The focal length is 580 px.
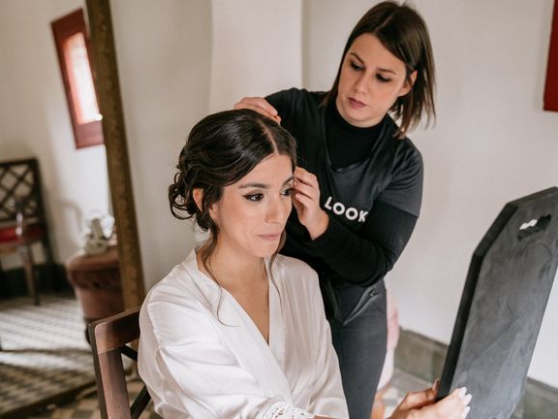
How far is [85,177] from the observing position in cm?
231

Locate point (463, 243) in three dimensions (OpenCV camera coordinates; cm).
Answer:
(71, 13, 224)

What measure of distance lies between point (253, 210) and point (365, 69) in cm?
47

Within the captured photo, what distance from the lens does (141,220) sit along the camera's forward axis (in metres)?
2.45

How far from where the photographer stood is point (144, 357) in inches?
48.5

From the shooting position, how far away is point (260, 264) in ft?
4.75

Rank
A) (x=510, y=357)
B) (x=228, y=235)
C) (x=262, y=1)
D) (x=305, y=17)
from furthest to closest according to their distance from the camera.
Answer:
(x=305, y=17), (x=262, y=1), (x=228, y=235), (x=510, y=357)

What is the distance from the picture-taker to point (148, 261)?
8.29 feet

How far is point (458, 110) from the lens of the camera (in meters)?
2.13

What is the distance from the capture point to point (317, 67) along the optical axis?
8.35 feet

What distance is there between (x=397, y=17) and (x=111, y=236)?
1.53m

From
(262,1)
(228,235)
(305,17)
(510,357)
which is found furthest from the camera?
(305,17)

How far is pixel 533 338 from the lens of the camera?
3.83 feet

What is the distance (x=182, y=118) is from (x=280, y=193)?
1250 millimetres

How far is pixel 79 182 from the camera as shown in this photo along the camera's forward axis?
7.58ft

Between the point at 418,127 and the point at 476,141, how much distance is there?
240 mm

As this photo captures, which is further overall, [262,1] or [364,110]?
[262,1]

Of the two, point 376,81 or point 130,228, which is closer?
point 376,81

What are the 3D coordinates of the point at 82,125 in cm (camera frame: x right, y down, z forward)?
(-76, -32, 224)

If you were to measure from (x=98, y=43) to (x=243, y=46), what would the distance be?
0.55 metres

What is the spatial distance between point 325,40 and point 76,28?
1.01m

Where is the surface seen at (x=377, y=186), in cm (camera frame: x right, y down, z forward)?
(26, -6, 151)
